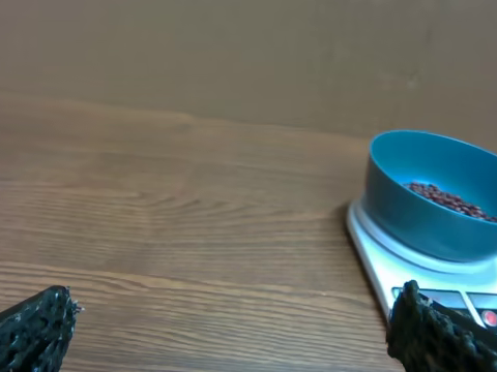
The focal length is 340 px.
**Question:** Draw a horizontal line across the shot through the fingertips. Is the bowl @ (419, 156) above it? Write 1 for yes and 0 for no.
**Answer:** 1.

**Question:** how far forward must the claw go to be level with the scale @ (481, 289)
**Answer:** Around 16.4 cm forward.

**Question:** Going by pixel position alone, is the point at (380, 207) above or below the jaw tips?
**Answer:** The point at (380, 207) appears above the jaw tips in the image.

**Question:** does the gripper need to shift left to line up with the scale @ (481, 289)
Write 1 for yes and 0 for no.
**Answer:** 0

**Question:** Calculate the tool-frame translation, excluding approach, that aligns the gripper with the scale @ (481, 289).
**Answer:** Move the gripper 22.5 cm to the right and 14.9 cm down.

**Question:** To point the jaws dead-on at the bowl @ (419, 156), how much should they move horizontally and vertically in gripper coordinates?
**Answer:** To center the bowl @ (419, 156) on the tool axis, the gripper moves 21.6 cm to the right and 7.1 cm down.

